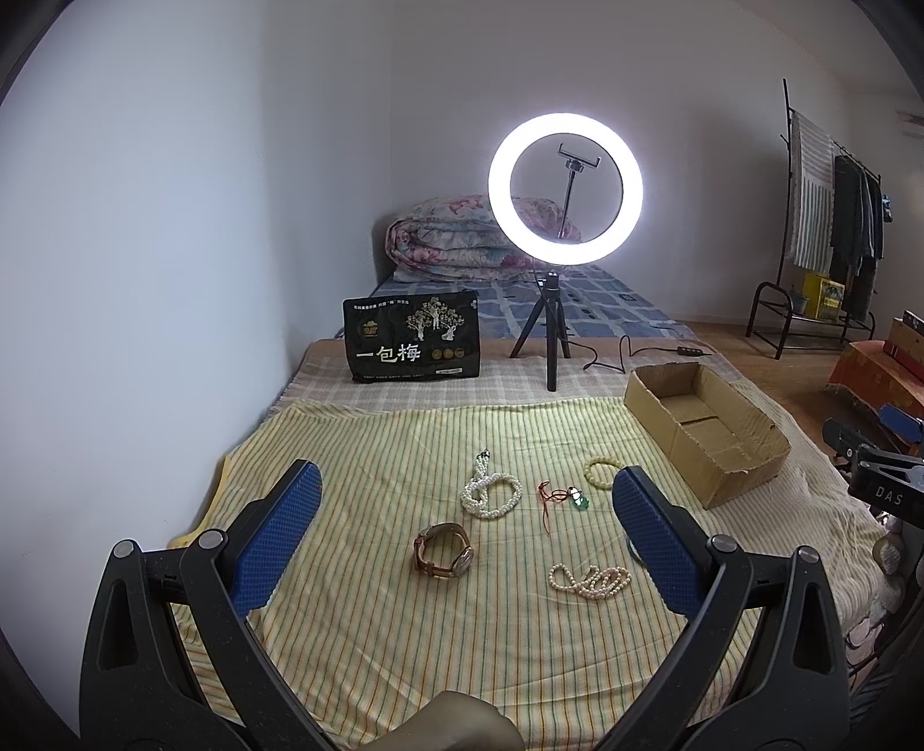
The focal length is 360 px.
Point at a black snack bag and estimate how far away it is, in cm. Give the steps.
Location: (412, 341)
Opposite edges: (344, 340), (479, 333)
Size in the image = √((479 − 344)² + (340 − 333)²) = 135 px
True size ≈ 23.9 cm
Depth = focal length × true size ÷ size in the image = 360 × 23.9 ÷ 135 = 63.7 cm
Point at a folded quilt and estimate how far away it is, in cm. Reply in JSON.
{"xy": [451, 240], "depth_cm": 127.1}
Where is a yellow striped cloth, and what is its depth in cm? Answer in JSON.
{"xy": [370, 624], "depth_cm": 24.5}
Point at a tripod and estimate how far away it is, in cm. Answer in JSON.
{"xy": [551, 323], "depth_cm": 61.4}
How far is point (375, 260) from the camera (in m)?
1.294
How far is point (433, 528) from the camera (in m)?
0.332
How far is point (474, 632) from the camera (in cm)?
24.4
